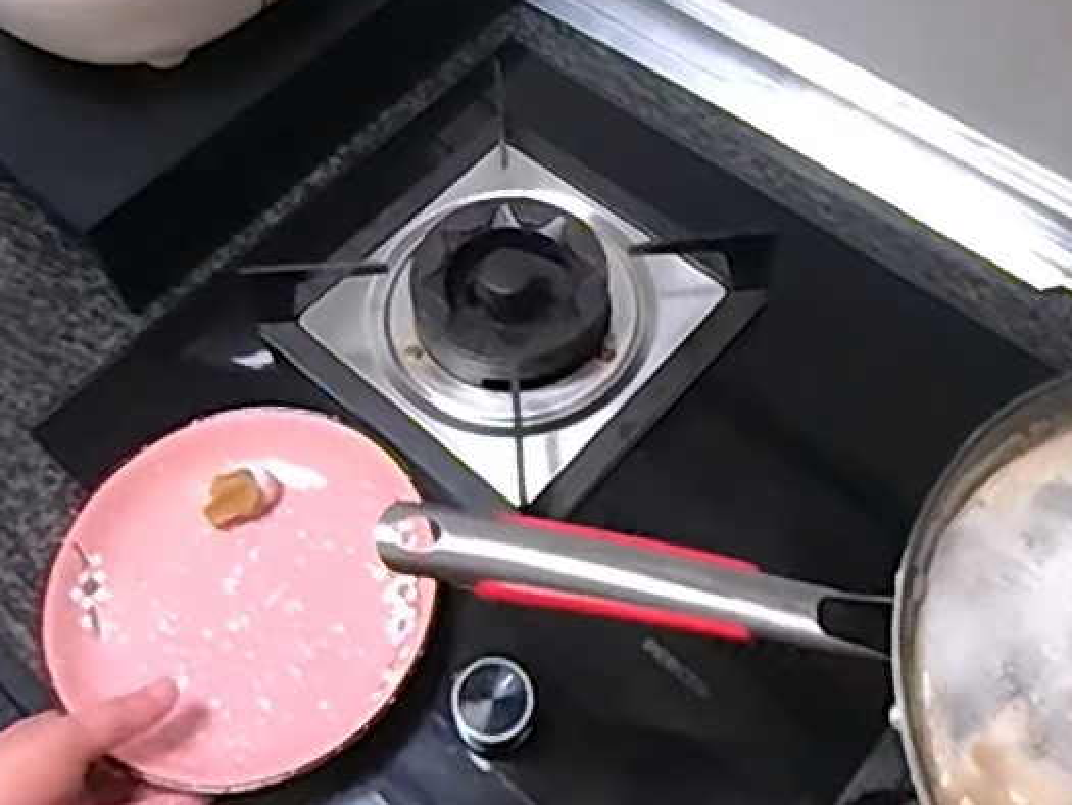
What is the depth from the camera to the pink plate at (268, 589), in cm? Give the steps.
Edge pixels: (43, 601), (436, 601)
True size parallel to the image plane ~ 20.8 cm
Size in the image = 436 - 43 = 393 px
Focal length ~ 1170 px
Depth = focal length * true size / size in the image = 1170 * 20.8 / 393 = 61.9 cm
